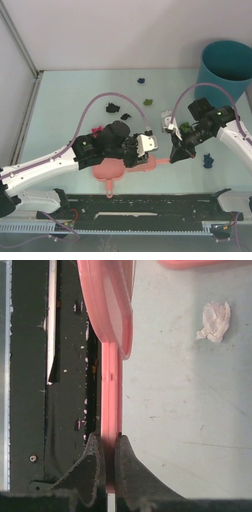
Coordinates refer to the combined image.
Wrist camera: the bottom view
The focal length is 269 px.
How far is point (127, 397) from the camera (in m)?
0.336
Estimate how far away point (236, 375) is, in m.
0.297
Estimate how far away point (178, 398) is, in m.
0.317
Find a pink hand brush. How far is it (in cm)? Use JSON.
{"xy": [111, 397], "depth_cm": 13.9}
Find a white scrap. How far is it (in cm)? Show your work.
Pixel: (216, 321)
Opposite edges: (210, 340), (218, 303)
Size in pixels = √((218 − 210)² + (340 − 303)²) = 38 px
Real size ≈ 4.0 cm
Depth = focal length × real size ÷ size in pixels = 269 × 4.0 ÷ 38 = 28.3 cm
